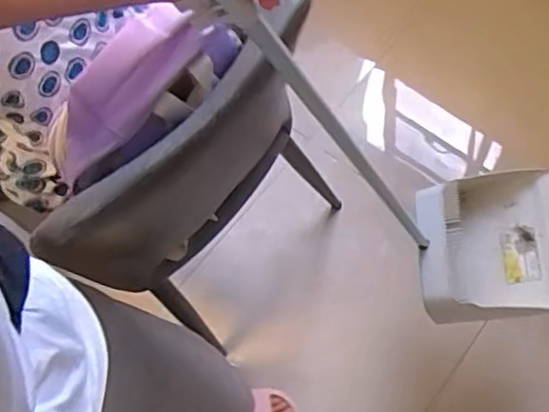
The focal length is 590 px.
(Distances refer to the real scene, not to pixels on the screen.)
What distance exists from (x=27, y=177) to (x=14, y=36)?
22.7 centimetres

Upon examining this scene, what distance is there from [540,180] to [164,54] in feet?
2.28

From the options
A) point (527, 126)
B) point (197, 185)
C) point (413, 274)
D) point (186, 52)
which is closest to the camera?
point (186, 52)

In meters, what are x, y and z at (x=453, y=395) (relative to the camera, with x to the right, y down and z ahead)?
(0.378, 0.400, 1.205)

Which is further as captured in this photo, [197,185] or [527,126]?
[527,126]

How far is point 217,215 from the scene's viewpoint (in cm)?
97.1

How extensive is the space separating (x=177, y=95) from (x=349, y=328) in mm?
784

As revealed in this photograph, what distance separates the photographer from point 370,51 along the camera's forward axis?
1921 millimetres

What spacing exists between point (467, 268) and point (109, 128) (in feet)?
2.09

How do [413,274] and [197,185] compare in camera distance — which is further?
[413,274]

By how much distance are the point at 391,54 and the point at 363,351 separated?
3.299 feet

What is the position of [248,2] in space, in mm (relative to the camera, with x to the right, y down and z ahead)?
(-18, -164, 493)

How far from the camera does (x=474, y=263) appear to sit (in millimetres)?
985

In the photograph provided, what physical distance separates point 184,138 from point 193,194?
0.641 ft

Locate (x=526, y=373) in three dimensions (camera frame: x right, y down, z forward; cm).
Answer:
(51.6, 34.6, 114.7)

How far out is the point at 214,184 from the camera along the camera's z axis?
0.80 metres

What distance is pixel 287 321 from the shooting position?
130.4 centimetres

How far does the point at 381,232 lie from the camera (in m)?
1.31

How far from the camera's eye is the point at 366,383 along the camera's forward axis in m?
1.26

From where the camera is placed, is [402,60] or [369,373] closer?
[369,373]

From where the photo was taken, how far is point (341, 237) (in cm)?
133.4

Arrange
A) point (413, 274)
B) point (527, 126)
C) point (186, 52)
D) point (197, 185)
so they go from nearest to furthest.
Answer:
point (186, 52) < point (197, 185) < point (413, 274) < point (527, 126)

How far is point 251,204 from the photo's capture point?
4.587ft
